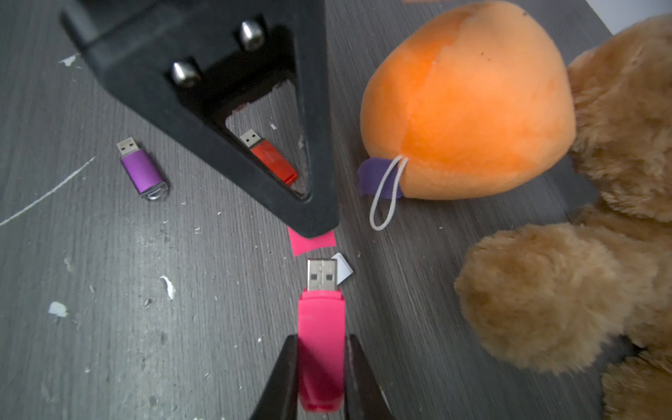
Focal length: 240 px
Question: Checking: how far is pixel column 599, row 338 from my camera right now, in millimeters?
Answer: 93 millimeters

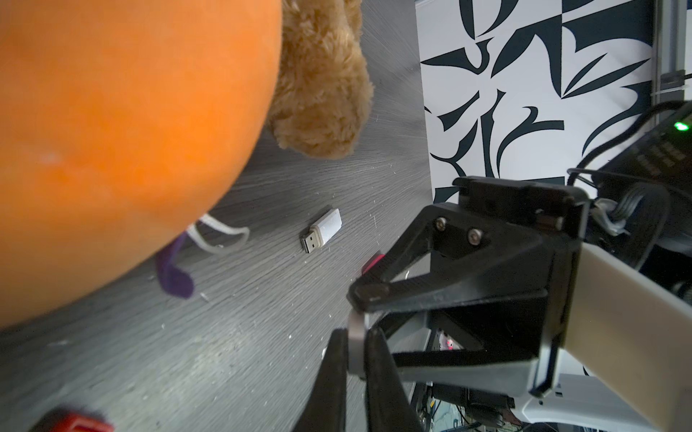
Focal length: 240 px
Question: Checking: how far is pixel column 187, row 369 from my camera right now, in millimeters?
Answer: 115 millimeters

